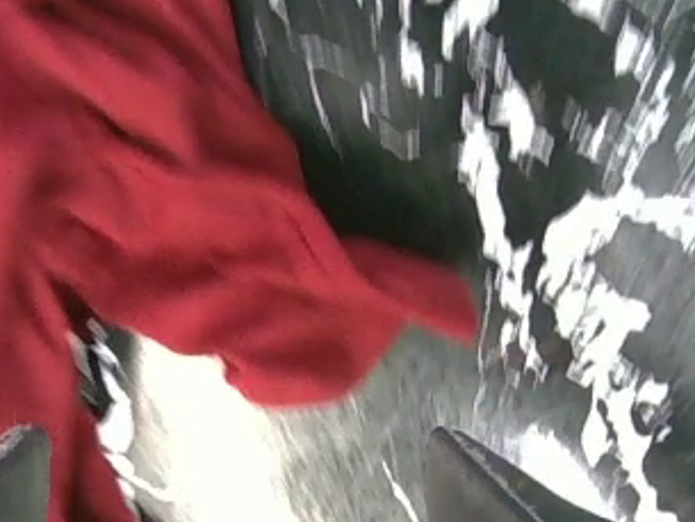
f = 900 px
Query: Tell me the distance from the camera to the surface at 463,368. I need it in cm. No need to be exact. Number only.
Result: 30
Query: How long would a straight line from the surface at 90,436 to the surface at 579,121 be? I need it in cm. No need to be exact. Number only.
Result: 20
Query: dist the surface at 641,356 to the surface at 103,308? I need it in cm. No need to be exact. Number only.
Result: 18
Query: Estimate depth: the surface at 90,436. I need it in cm. No need to be exact. Number only.
Result: 32
Query: How far from the camera would you say the surface at 356,336 is? I need it in cm. No need to be exact. Number only.
Result: 29
Query: Length of the straight line joining the surface at 336,425 and the surface at 356,336? I need it in cm. No need to be exact. Number only.
Result: 4
Query: What depth does the camera see the surface at 641,356 at? I need it in cm. No need to be exact. Number only.
Result: 29
